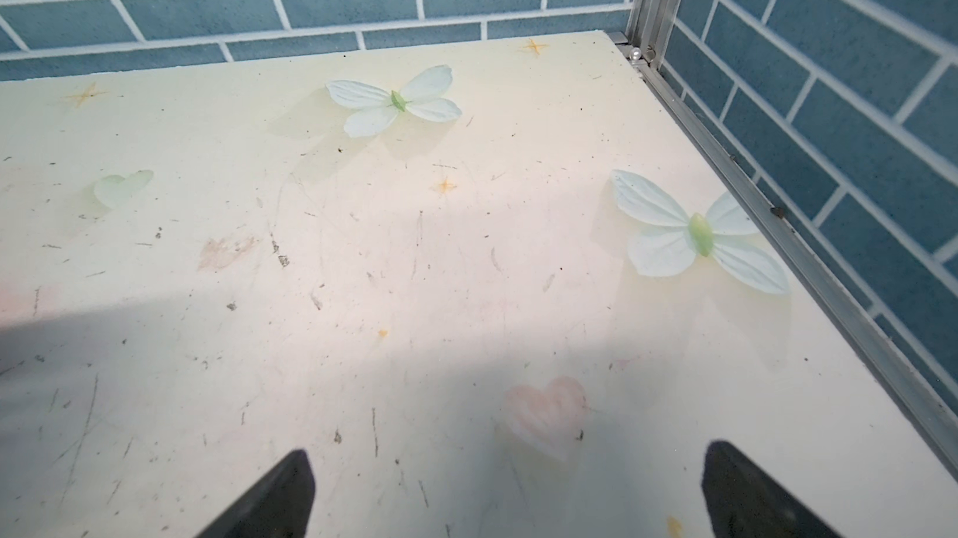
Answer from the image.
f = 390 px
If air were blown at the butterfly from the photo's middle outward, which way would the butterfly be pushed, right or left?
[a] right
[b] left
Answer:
[a]
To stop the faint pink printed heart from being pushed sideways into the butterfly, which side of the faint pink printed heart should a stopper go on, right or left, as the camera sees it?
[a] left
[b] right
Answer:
[b]
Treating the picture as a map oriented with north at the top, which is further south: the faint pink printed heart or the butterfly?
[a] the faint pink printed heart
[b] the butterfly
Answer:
[a]
